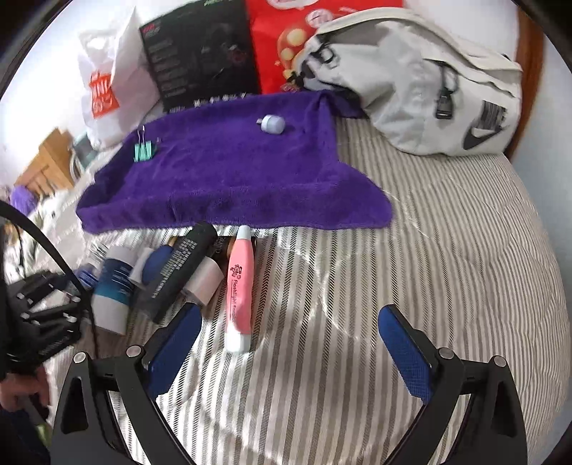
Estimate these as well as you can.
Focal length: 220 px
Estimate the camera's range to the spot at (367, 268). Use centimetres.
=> Roughly 15.7 centimeters from the viewpoint.
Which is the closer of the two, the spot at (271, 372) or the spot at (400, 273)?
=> The spot at (271, 372) is closer.
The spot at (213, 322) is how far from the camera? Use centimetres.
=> I'd estimate 14.4 centimeters.
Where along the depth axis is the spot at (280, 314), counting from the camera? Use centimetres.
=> Its depth is about 14.5 centimeters.
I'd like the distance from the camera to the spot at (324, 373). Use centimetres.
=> Roughly 12.0 centimeters from the viewpoint.
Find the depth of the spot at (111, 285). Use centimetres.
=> Estimated at 13.5 centimeters.
